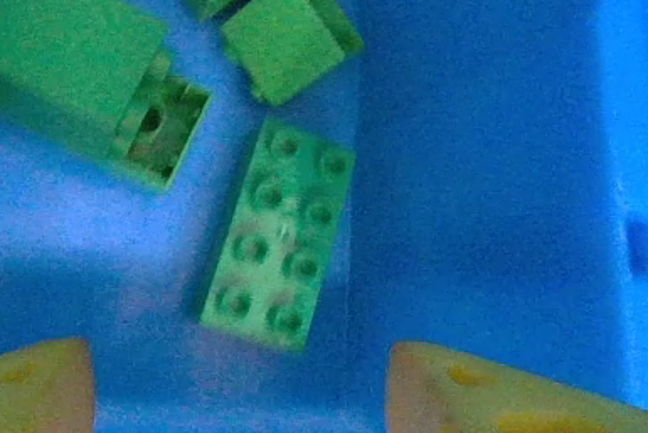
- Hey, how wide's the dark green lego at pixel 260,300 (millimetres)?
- I'd estimate 32 mm.
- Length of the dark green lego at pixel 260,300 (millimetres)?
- Roughly 63 mm at its longest.
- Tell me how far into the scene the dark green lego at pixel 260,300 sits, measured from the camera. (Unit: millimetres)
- About 186 mm from the camera.
